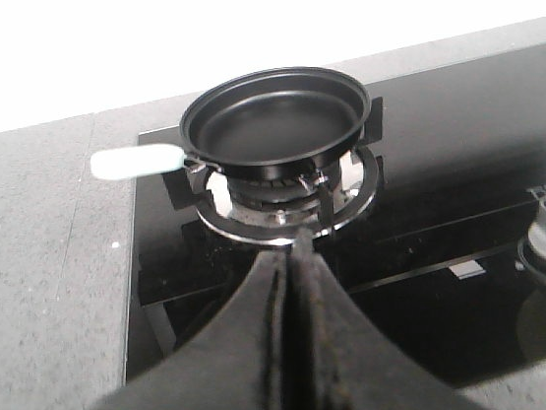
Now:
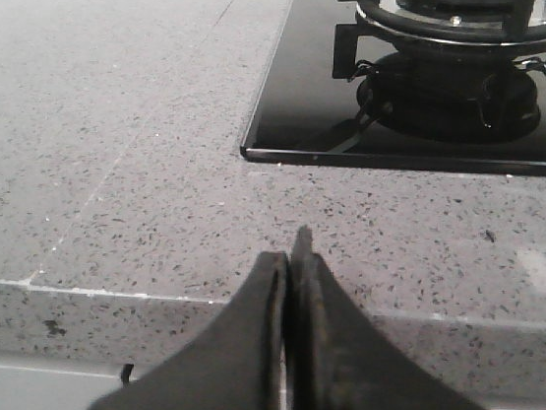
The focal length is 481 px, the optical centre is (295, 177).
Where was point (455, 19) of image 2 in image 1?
[280, 215]
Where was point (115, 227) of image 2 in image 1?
out of view
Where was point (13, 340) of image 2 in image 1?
out of view
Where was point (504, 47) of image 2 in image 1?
[321, 237]
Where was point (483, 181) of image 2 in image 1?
out of view
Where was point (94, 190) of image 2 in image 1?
out of view
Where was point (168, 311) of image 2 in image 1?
out of view
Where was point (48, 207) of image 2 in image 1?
out of view
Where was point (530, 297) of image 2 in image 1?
out of view
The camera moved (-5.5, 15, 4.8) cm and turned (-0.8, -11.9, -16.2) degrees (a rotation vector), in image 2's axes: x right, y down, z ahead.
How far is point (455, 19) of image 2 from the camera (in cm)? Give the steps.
In image 1: (280, 215)
Lens distortion: small
Without the rotation = (280, 215) rotated by (0.8, 11.9, 16.2) degrees = (370, 217)
Shift in y = 217 - 19 = 198 px
Pixels from centre = 217 - 177 = 40 px
Depth = (focal length * move down - pixels from centre * move ahead) / shift = (481 * 15 - 40 * 4.8) / 198 = (7215 - 192) / 198 = 7023 / 198 = 35.5 cm
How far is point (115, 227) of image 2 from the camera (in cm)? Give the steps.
In image 1: out of view, so can't triangulate
Estimated depth: about 19.3 cm
